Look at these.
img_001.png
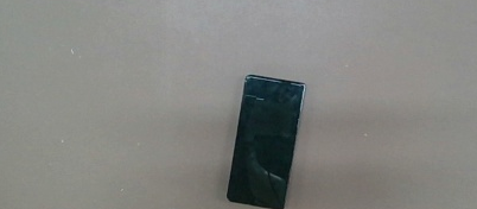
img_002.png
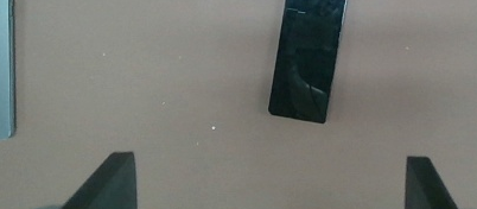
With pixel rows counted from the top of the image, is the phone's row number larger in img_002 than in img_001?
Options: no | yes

no

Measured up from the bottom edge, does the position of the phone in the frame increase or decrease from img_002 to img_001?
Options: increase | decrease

decrease

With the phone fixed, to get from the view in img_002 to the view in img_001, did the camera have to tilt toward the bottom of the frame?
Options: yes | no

no

